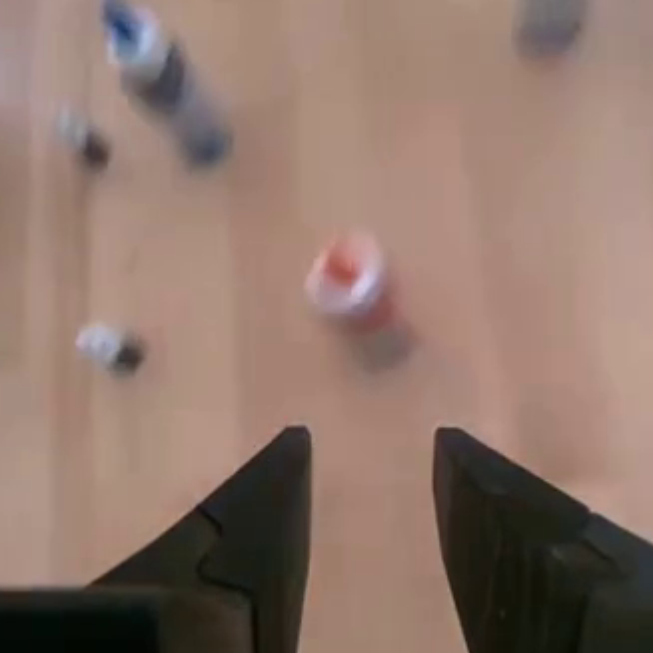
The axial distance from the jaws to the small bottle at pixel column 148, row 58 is 0.251 metres.
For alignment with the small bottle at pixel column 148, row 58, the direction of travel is left.
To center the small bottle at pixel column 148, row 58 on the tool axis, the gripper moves 0.093 metres left and 0.081 metres up.
